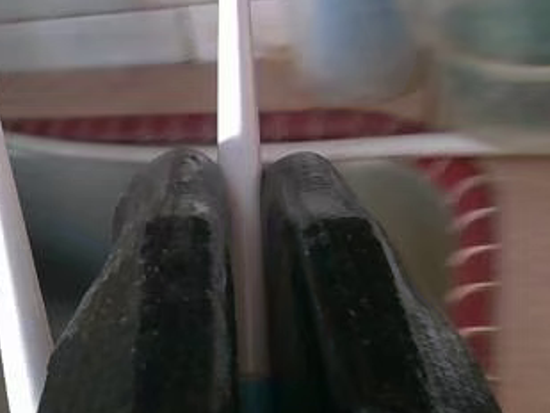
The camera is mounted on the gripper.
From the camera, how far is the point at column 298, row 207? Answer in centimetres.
7.8 cm from the camera.
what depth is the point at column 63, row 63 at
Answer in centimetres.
Looks like 46.3 cm.
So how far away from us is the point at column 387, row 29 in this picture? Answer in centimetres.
The point at column 387, row 29 sits about 33.0 cm away.
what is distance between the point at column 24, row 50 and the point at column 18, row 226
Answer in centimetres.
Roughly 41.1 cm.
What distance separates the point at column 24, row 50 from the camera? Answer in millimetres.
Depth: 465 mm.
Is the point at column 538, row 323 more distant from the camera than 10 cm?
yes
